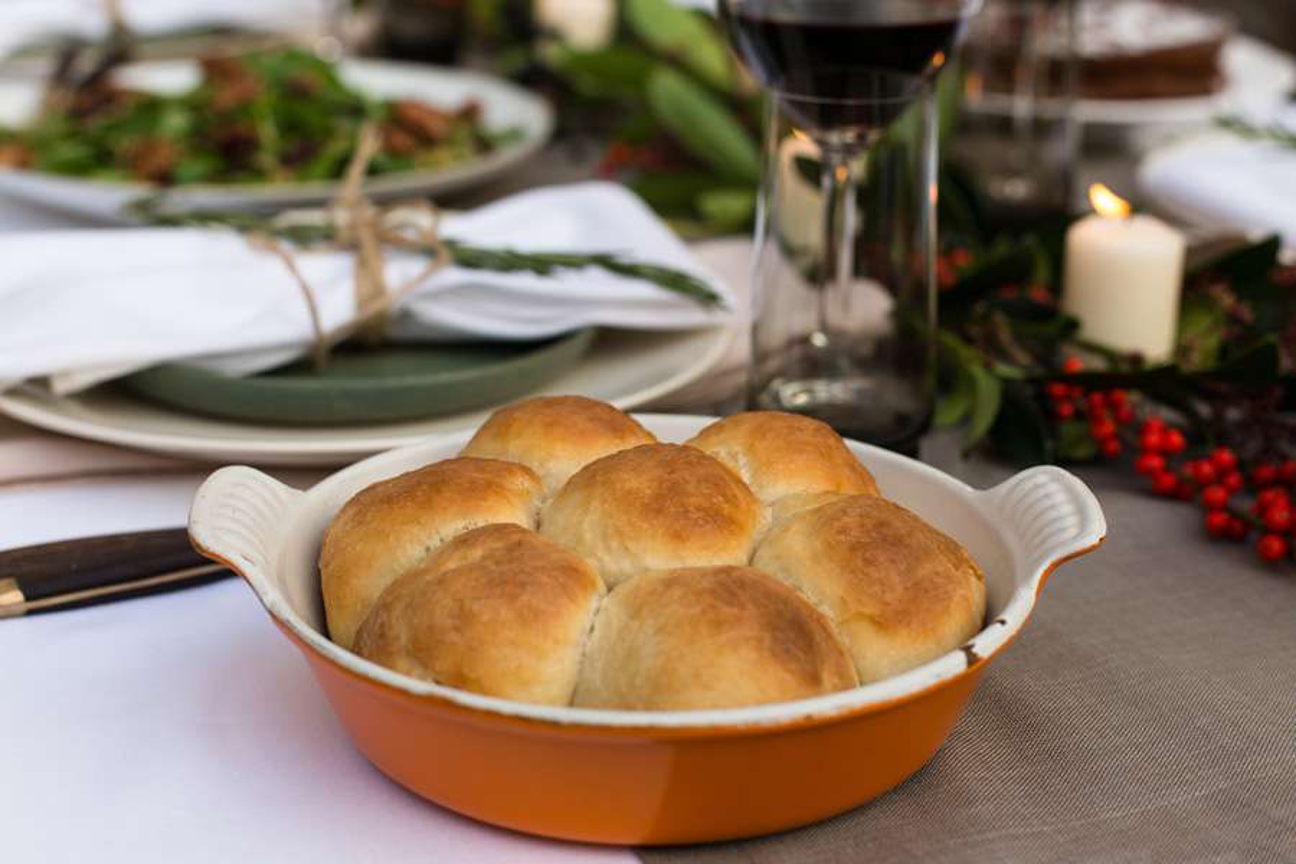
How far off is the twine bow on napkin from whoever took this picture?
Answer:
864 mm
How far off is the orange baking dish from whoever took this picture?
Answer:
566 mm
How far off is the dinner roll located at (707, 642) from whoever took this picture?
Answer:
578 mm
